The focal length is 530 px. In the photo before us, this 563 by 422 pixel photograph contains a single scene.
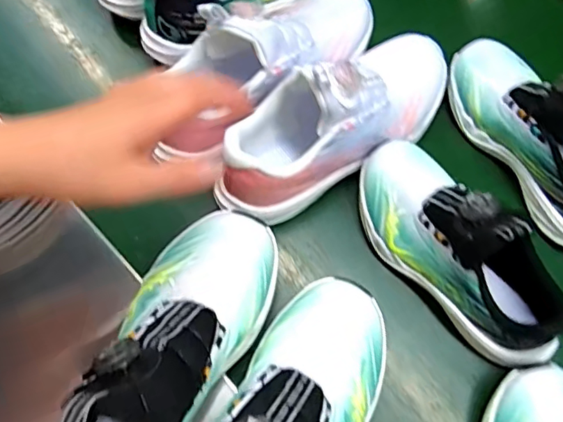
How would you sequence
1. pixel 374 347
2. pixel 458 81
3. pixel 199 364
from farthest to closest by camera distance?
pixel 458 81 > pixel 374 347 > pixel 199 364

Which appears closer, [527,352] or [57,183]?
[57,183]

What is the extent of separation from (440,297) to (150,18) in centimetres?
37.2

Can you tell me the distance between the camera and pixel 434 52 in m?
0.52

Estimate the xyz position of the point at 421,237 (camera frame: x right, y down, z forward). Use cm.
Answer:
(11.8, 2.3, 44.8)

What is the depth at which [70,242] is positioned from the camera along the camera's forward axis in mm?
853

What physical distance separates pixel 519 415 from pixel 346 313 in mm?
156

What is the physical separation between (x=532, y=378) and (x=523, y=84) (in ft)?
0.86

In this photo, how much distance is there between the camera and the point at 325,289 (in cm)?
41.5

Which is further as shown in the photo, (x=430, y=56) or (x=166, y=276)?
(x=430, y=56)

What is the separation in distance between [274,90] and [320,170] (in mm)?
79

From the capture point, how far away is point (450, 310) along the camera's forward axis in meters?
0.45

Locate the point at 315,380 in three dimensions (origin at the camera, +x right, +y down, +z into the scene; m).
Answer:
(0.024, 0.119, 0.373)

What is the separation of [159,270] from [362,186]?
0.636 ft

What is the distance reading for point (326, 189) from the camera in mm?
503

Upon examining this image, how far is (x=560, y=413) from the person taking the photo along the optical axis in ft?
1.30

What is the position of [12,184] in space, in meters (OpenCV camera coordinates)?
(-0.137, -0.014, 0.280)

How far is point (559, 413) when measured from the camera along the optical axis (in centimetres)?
39.8

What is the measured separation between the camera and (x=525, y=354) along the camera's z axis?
16.95 inches

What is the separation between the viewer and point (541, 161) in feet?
1.48

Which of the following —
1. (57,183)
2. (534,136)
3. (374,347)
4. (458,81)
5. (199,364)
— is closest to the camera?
(57,183)

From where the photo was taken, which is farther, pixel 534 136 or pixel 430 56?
pixel 430 56

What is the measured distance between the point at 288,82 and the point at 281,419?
0.27 meters
